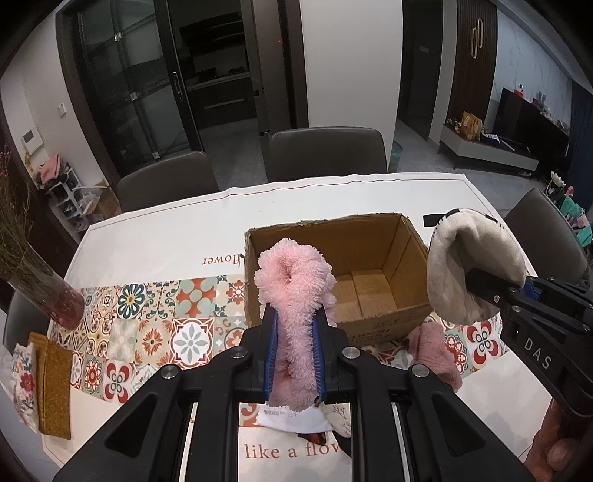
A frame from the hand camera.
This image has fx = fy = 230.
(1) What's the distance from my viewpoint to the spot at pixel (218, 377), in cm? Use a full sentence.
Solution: The estimated depth of the spot at pixel (218, 377) from the camera is 6.2 cm.
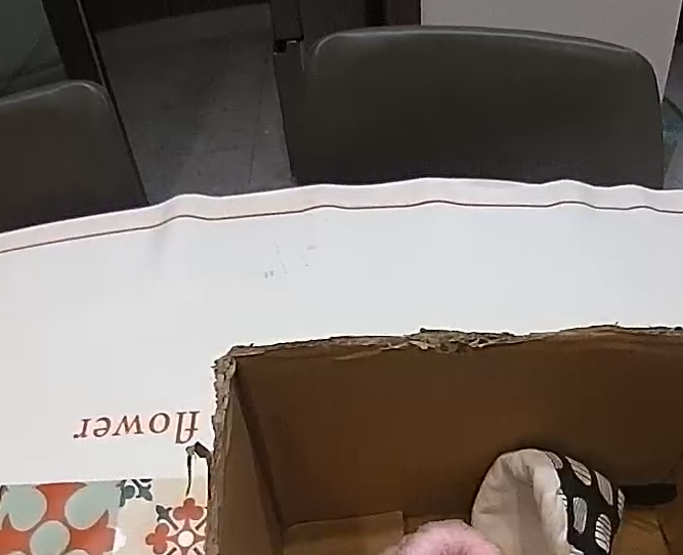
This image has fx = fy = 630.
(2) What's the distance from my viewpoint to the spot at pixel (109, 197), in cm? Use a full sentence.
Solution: The estimated depth of the spot at pixel (109, 197) from the camera is 60.9 cm.
